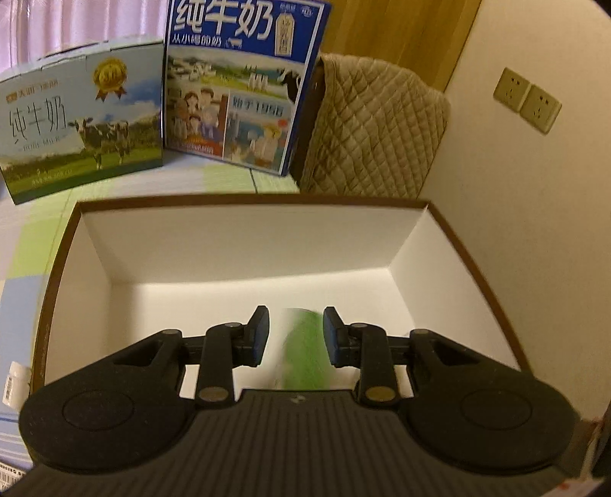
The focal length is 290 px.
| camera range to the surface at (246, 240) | 10 in |
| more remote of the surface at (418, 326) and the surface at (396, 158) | the surface at (396, 158) |
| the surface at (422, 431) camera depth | 2 in |
